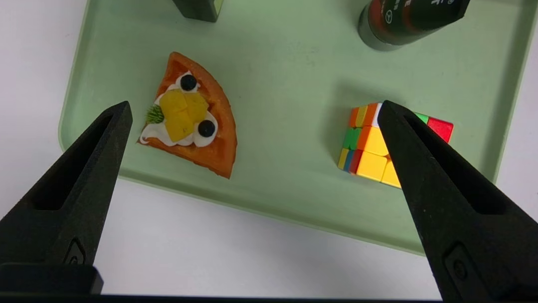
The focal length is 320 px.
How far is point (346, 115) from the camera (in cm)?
28.7
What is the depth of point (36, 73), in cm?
31.3
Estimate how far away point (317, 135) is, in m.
0.289
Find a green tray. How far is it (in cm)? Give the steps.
Position in the image: (283, 69)
Edge pixels: (86, 4), (512, 113)
Apparent size = √((512 − 86)² + (113 − 4)²) = 440 px
Physical size ≈ 38.5 cm
Depth = focal length × physical size ÷ apparent size = 320 × 38.5 ÷ 440 = 28.0 cm
